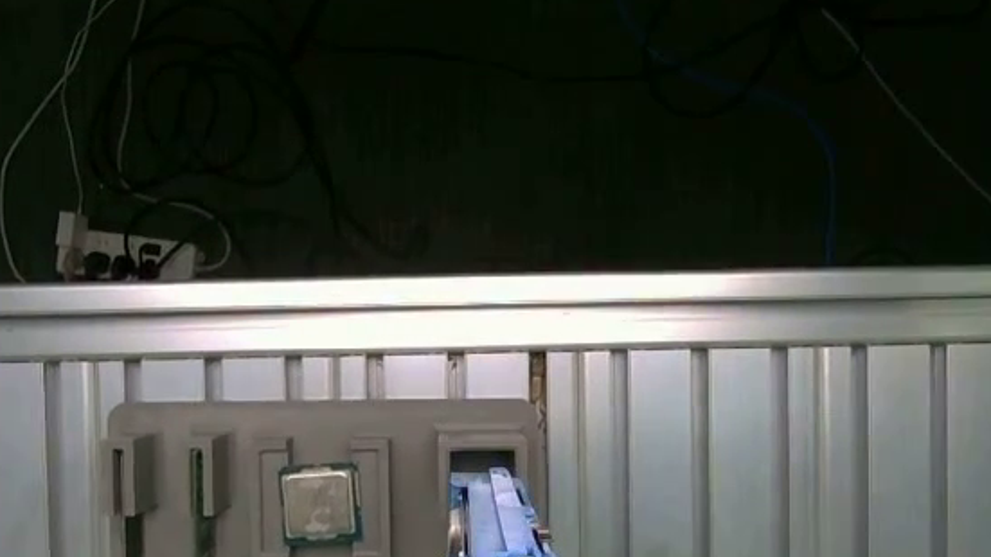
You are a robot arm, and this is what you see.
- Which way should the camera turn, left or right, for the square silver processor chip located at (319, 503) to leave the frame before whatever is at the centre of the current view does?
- right
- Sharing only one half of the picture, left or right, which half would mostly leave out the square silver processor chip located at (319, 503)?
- right
